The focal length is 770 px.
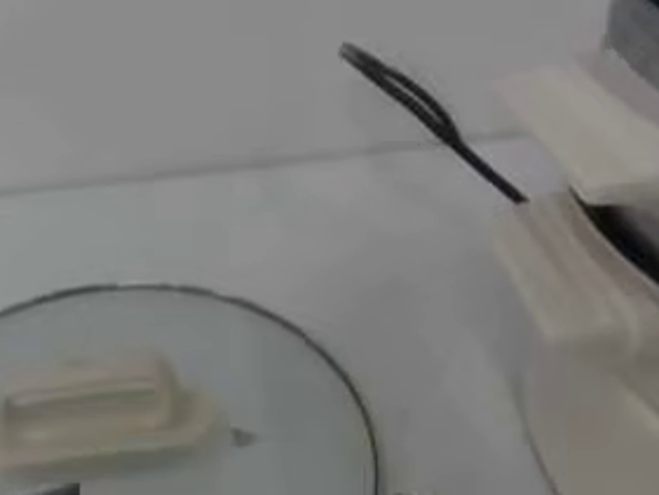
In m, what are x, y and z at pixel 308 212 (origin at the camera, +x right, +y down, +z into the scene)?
(-0.018, -0.025, 0.575)

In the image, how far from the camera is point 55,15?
52.1 centimetres

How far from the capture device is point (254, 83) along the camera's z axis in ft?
1.923

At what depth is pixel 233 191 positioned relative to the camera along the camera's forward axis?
0.596m

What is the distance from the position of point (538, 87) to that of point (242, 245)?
28.2cm

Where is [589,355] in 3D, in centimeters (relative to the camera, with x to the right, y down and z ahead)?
(9.1, 3.9, 29.0)

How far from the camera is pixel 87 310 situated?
0.466m

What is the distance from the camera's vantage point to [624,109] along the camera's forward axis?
0.272 metres

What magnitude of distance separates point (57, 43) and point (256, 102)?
5.99 inches

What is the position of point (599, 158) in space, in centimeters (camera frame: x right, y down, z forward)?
(8.0, -2.6, 25.5)

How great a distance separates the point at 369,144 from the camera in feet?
2.107

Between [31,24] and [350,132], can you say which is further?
[350,132]

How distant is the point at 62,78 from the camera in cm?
54.5

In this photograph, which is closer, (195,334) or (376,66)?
(195,334)

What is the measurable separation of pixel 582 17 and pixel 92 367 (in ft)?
1.501

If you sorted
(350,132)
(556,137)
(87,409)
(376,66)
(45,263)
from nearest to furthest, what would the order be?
(556,137) < (87,409) < (45,263) < (376,66) < (350,132)

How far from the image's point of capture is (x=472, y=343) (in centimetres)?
46.8

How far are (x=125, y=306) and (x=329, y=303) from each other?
0.129 metres

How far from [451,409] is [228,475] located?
0.127m

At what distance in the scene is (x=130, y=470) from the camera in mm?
369

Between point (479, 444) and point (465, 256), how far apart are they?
6.45 inches

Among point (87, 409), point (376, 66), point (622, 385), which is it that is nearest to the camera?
point (622, 385)

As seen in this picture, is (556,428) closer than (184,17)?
Yes
